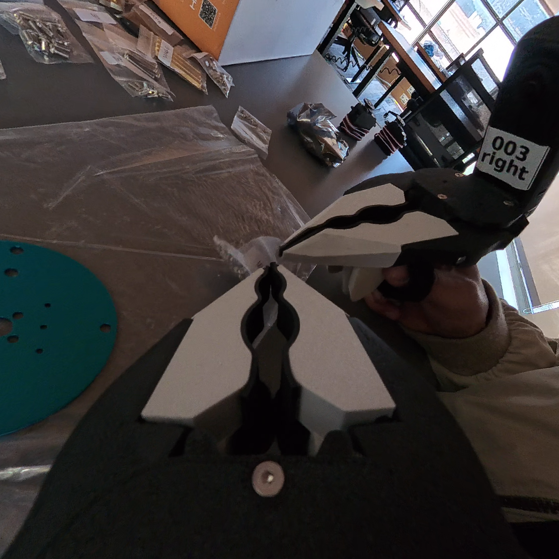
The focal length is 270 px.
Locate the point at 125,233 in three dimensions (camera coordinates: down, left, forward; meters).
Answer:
(-0.026, 0.088, 0.152)

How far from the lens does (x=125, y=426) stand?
0.195ft

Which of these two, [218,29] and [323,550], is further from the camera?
[218,29]

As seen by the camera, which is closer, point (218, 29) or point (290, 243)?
point (290, 243)

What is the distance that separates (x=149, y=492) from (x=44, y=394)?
88 millimetres

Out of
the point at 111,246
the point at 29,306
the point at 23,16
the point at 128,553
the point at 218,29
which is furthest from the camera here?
the point at 218,29

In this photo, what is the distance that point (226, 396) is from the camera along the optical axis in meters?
0.067

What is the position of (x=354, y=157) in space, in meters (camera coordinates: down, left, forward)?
(-0.181, -0.110, 0.414)

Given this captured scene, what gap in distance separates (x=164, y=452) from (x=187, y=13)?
0.372 m

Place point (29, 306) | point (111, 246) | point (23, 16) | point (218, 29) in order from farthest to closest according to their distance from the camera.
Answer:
point (218, 29), point (23, 16), point (111, 246), point (29, 306)

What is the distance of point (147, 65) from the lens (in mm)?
225

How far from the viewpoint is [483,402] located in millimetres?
235

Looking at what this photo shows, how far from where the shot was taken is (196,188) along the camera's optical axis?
19.9 cm

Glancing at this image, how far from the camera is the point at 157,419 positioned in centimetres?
6.1

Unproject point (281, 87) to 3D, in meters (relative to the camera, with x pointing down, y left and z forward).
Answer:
(-0.255, -0.001, 0.371)

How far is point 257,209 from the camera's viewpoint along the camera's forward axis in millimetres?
229

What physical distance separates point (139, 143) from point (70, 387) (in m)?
0.161

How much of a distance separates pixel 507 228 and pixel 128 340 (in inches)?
8.85

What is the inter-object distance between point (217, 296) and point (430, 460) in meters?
0.135

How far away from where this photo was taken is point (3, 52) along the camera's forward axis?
15.9cm

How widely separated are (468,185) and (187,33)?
0.304m

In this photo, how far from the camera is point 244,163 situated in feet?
0.804

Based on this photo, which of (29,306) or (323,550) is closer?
(323,550)
